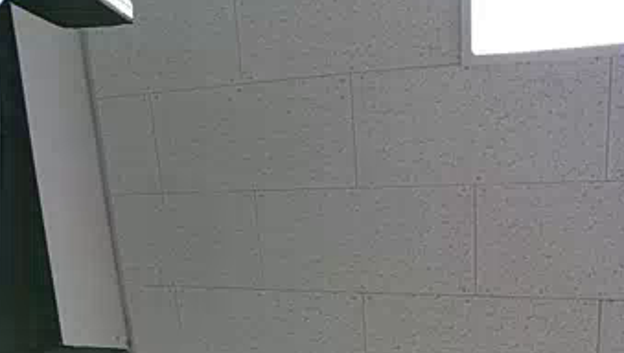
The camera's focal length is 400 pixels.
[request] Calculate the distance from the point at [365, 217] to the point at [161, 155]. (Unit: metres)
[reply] 0.626 m
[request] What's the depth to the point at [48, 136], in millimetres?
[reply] 1078 mm
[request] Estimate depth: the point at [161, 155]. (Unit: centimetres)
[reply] 118.9 cm
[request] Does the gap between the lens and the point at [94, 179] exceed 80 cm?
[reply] Yep
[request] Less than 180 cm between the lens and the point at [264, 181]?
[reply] Yep
